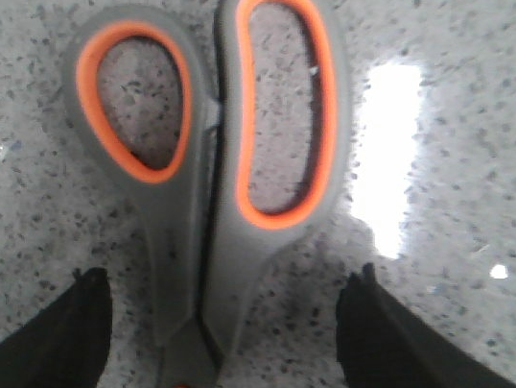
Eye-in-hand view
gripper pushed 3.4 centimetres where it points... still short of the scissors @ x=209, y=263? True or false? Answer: false
